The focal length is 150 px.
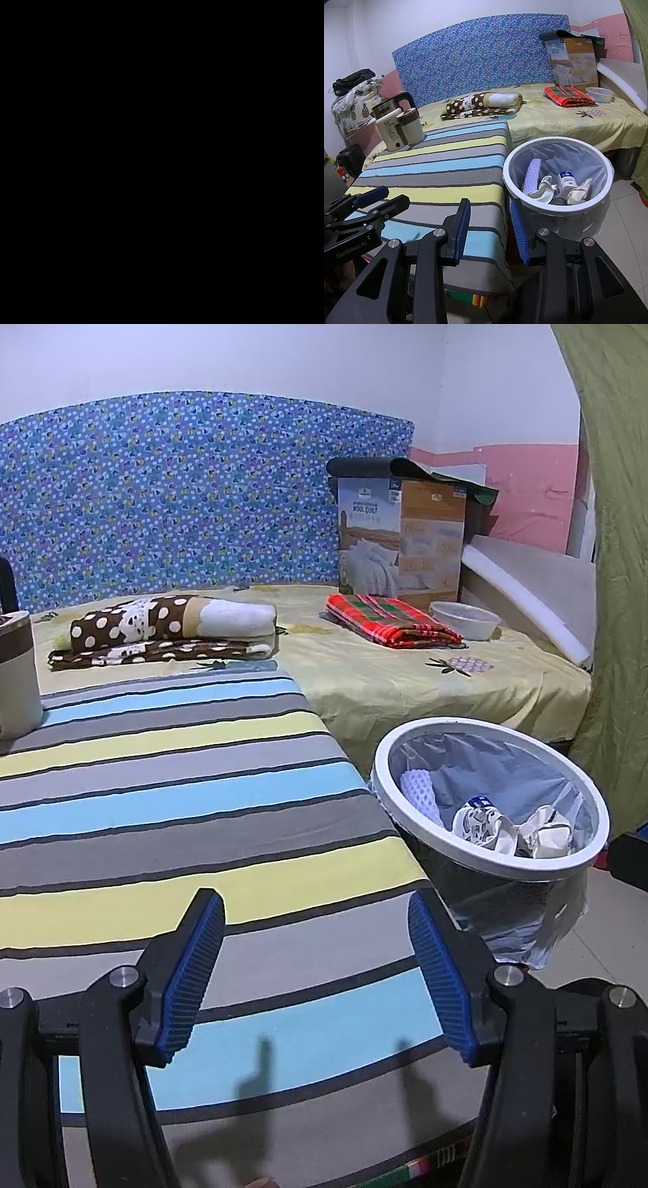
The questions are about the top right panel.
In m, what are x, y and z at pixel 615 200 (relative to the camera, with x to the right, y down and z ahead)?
(0.772, 0.226, 0.650)

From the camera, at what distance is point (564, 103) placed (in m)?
0.748

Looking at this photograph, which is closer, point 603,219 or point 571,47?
point 603,219

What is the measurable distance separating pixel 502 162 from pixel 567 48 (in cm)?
110.8

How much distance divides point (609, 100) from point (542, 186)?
104.8 cm

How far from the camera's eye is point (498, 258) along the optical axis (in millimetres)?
191

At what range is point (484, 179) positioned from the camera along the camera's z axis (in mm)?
318

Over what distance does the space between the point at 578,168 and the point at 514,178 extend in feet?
0.578

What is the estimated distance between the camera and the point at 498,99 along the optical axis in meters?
0.814

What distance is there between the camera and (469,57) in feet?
4.164

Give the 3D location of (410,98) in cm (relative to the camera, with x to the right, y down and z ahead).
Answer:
(-32.4, -27.2, 55.9)

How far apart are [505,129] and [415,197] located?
0.344 meters

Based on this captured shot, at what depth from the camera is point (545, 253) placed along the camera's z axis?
62 millimetres

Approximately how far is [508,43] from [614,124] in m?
1.211

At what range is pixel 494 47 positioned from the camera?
119.4 cm

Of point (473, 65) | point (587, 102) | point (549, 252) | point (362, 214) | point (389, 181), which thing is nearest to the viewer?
point (549, 252)

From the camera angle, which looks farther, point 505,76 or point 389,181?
point 505,76

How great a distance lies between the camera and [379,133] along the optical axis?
1084 mm

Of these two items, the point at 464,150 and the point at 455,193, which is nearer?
the point at 455,193

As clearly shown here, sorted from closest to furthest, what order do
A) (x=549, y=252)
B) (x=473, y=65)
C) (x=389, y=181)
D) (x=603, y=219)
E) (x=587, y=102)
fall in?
1. (x=549, y=252)
2. (x=603, y=219)
3. (x=389, y=181)
4. (x=587, y=102)
5. (x=473, y=65)

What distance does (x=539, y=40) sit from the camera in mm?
1086

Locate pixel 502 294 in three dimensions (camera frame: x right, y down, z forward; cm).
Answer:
(2.5, 19.9, 16.7)

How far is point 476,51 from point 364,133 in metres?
1.308
